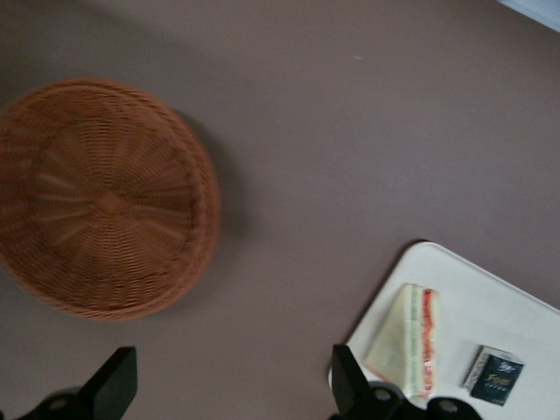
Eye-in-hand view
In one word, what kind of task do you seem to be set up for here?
Pick-and-place
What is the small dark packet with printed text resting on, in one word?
Tray
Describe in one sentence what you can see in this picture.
An empty brown wicker basket sits on a grey-brown surface, across from a white tray holding a wrapped sandwich-like item and a small dark box, with black gripper fingers at the bottom edge.
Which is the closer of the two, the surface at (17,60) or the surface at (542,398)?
the surface at (17,60)
